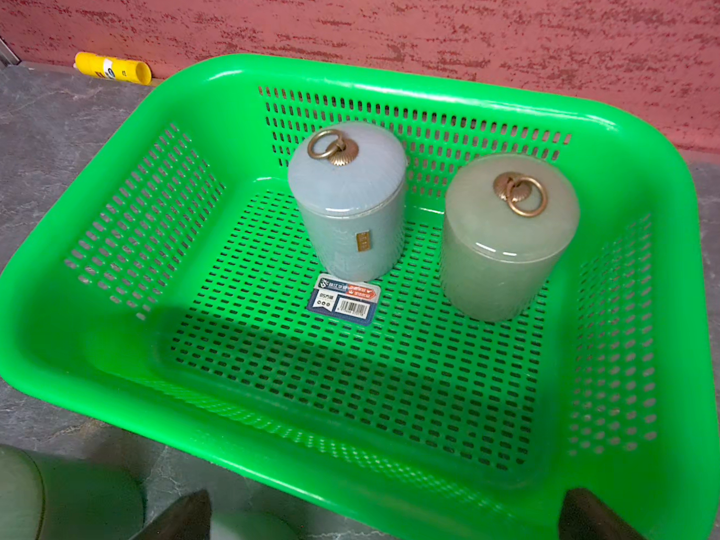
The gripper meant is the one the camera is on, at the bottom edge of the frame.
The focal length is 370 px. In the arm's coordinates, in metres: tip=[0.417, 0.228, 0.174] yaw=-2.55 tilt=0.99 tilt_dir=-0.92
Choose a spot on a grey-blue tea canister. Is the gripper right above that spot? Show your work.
Grey-blue tea canister: pixel (349, 207)
Going straight down, the gripper lands at: (392, 520)
Offset right in the picture ≈ -0.025 m
Offset up in the picture ≈ 0.159 m
Picture right, in the arm's axes = (cos(yaw), sin(yaw)) = (cos(-2.55), sin(-2.55)) = (-0.830, -0.558)
Picture up, in the arm's axes = (-sin(yaw), cos(yaw)) = (0.558, -0.830)
Move = offset right × picture right + offset up × picture up = -0.025 × (-0.830, -0.558) + 0.159 × (0.558, -0.830) = (0.109, -0.118) m
Goal = tip + move = (0.417, 0.228) + (0.109, -0.118) = (0.526, 0.110) m
Distance to move = √(0.109² + (-0.118)²) = 0.161 m
Lined up (within 0.02 m)? 0.161 ≥ 0.02, so no
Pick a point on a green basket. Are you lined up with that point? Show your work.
Green basket: pixel (29, 345)
Going straight down, the gripper lands at: (392, 520)
Offset right in the picture ≈ -0.195 m
Offset up in the picture ≈ 0.074 m
Picture right, in the arm's axes = (cos(yaw), sin(yaw)) = (cos(-2.55), sin(-2.55)) = (-0.830, -0.558)
Picture up, in the arm's axes = (-sin(yaw), cos(yaw)) = (0.558, -0.830)
Move = offset right × picture right + offset up × picture up = -0.195 × (-0.830, -0.558) + 0.074 × (0.558, -0.830) = (0.203, 0.047) m
Goal = tip + move = (0.417, 0.228) + (0.203, 0.047) = (0.620, 0.275) m
Distance to move = √(0.203² + 0.047²) = 0.208 m
Lined up (within 0.02 m)? 0.208 ≥ 0.02, so no
